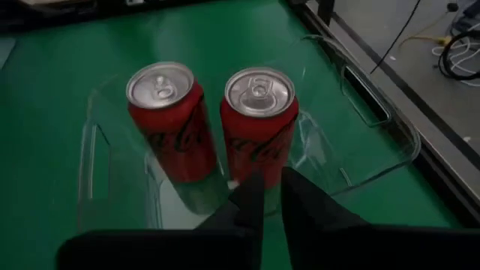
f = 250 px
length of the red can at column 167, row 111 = 12.4cm
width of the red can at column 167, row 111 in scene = 5.6cm
